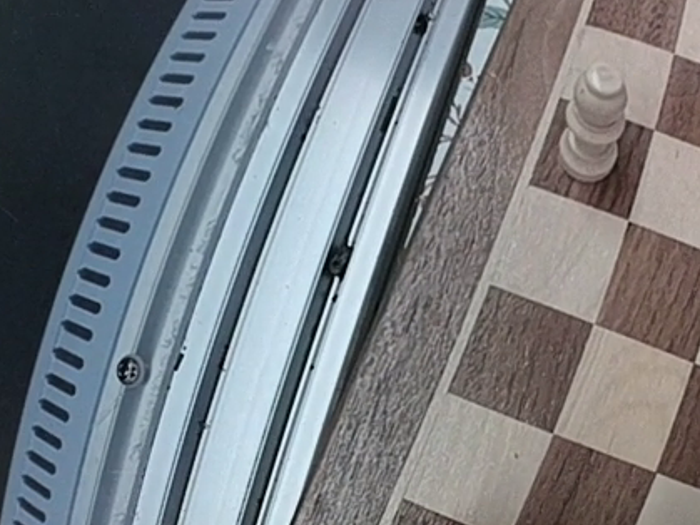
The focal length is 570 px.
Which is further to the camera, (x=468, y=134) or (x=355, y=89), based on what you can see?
(x=355, y=89)

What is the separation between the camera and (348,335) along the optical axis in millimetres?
179

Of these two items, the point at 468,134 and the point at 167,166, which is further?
the point at 167,166

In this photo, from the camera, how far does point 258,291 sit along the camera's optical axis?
0.193m

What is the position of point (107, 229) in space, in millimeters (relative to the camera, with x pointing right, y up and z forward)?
(-97, 14, 215)

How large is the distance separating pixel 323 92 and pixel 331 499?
144mm

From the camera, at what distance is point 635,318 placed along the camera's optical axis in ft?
0.443

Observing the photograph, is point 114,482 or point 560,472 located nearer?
point 560,472

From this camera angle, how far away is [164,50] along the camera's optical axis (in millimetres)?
234

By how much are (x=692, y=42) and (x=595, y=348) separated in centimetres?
10.5

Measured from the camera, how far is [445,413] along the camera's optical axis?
0.467 feet

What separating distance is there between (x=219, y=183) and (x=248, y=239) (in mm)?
26

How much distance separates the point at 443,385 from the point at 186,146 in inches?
5.40

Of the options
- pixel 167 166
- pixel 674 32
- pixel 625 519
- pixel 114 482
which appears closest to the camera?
pixel 625 519

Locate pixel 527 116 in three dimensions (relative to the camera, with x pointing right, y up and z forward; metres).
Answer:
(0.051, 0.044, 0.158)

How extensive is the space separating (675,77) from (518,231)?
7.3 cm

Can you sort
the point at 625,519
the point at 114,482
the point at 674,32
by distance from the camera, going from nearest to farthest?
1. the point at 625,519
2. the point at 674,32
3. the point at 114,482

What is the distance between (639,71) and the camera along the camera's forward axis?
15.3 centimetres

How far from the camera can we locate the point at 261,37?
0.723ft

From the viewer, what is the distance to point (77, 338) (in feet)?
0.677

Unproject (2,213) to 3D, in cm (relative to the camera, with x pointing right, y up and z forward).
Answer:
(-16.6, 2.6, 23.8)

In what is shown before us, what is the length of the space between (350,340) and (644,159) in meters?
0.105

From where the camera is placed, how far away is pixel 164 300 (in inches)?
7.85
